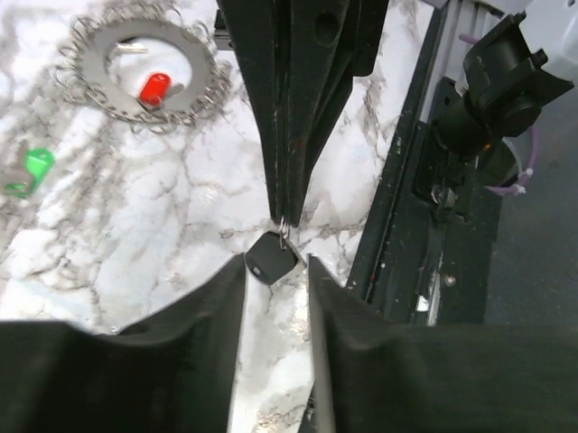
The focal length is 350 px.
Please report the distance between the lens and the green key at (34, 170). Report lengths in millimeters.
approximately 304 mm
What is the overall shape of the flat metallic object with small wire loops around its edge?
It is shaped like a round ring with an open centre.
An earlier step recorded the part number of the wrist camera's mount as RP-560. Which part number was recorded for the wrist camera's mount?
The recorded part number was RP-560.
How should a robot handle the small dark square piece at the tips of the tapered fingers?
It should keep a gentle but steady grip and move slowly so the small piece doesn't slip.
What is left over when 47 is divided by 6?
The remainder is 5.
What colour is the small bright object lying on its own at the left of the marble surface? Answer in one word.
Green
